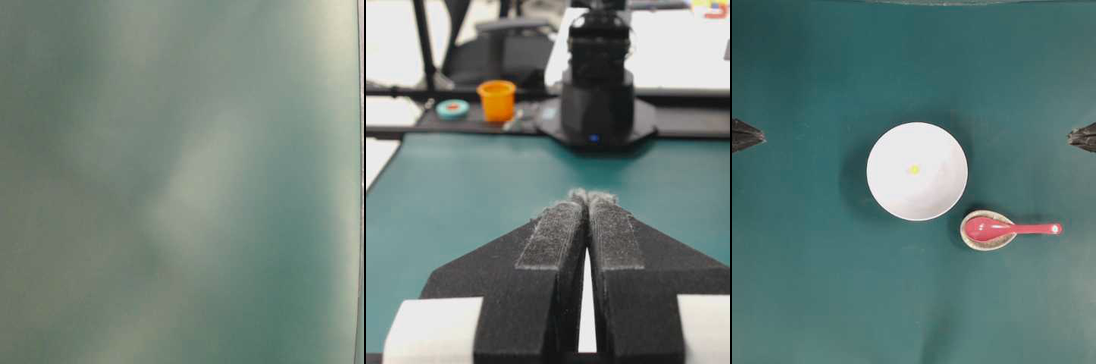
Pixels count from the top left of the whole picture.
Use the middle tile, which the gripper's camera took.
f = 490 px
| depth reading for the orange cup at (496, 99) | 80.1cm |
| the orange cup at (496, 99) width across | 5.6cm |
